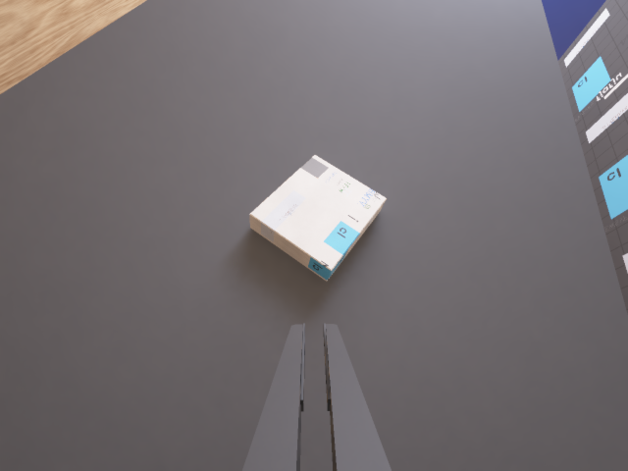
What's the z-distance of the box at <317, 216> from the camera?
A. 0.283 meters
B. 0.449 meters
A
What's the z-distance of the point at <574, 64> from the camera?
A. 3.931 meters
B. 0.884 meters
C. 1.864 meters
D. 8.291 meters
B
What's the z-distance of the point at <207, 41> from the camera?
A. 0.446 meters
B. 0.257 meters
A
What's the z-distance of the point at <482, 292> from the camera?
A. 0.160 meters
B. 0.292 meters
B
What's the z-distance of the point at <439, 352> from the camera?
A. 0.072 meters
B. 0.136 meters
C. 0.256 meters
C
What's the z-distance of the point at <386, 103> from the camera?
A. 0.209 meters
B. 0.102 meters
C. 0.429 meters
C
